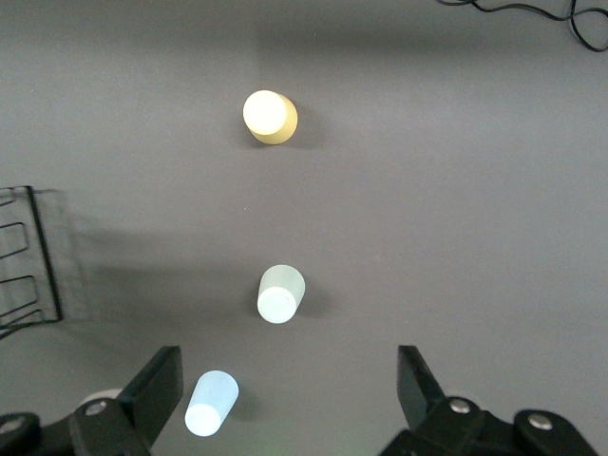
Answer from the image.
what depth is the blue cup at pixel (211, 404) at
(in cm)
57.2 cm
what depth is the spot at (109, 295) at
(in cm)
62.8 cm
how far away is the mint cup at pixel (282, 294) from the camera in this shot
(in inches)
20.6 in
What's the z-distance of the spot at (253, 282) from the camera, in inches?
24.2 in
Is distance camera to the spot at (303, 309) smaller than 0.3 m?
no
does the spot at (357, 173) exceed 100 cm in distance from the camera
no
